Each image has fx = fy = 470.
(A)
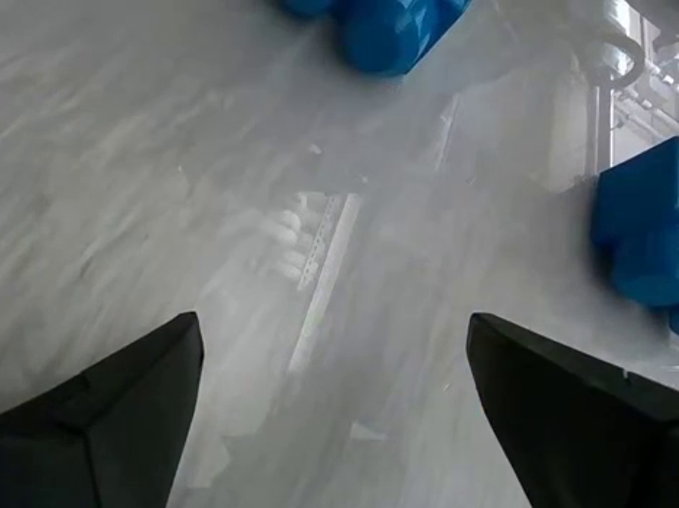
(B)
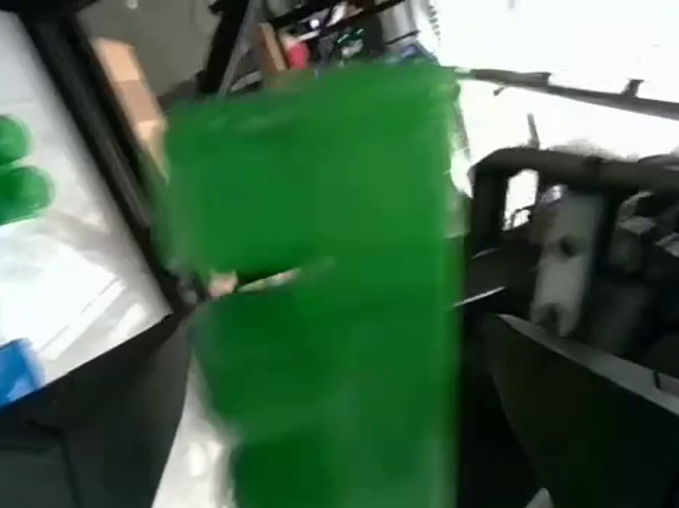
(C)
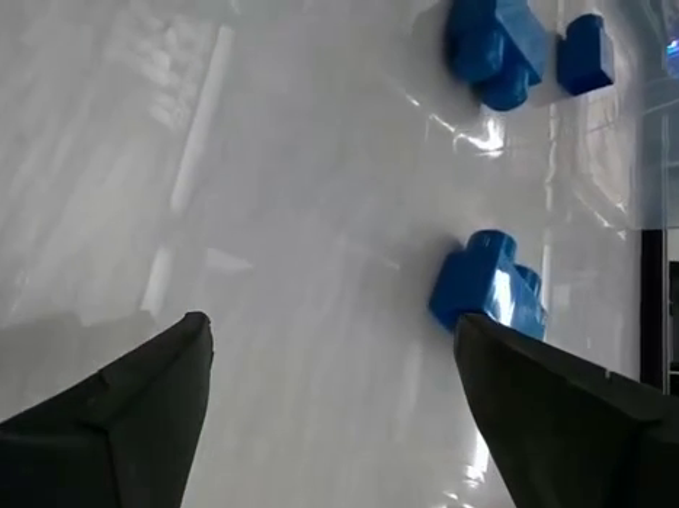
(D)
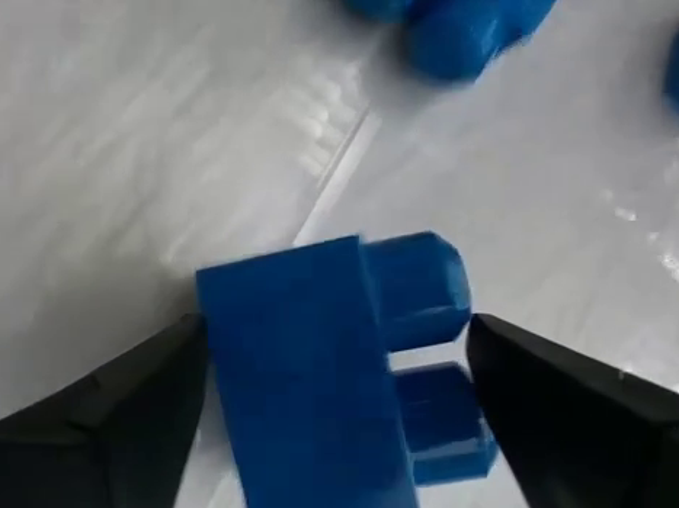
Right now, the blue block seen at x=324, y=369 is 1 centimetre from the gripper tips.
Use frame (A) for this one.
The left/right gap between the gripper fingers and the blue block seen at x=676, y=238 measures 13 centimetres right.
